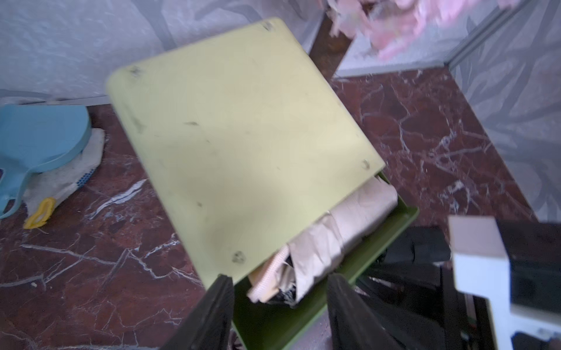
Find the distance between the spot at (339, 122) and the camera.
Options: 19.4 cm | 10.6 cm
19.4 cm
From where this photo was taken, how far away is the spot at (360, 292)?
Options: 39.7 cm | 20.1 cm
20.1 cm
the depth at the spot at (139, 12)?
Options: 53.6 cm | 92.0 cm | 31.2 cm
31.2 cm
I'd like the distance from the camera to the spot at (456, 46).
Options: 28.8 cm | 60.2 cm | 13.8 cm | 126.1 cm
60.2 cm
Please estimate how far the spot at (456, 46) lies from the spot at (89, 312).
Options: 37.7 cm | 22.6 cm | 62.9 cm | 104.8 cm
104.8 cm
